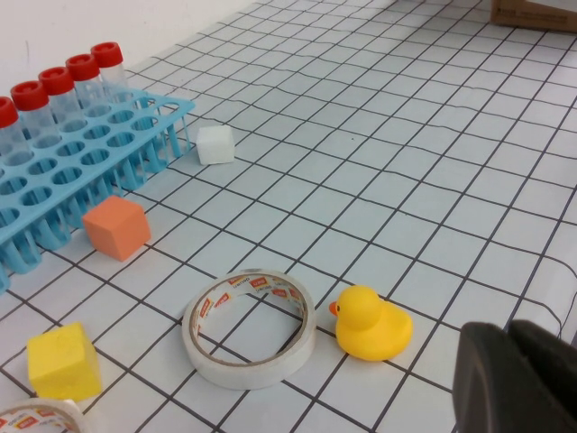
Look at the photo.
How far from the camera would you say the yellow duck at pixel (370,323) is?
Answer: 35.9cm
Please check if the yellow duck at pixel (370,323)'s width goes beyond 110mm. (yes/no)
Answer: No
